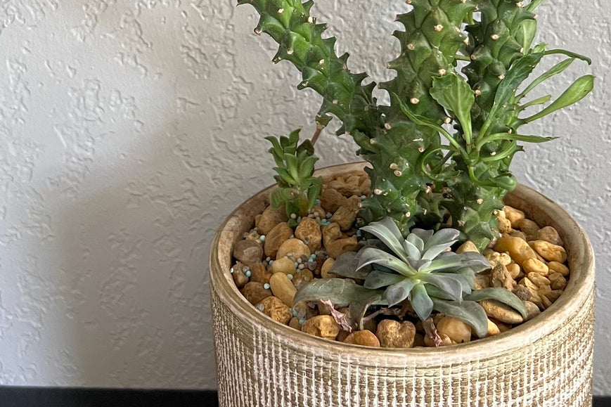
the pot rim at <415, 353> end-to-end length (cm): 13.0
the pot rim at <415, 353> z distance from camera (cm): 42.6
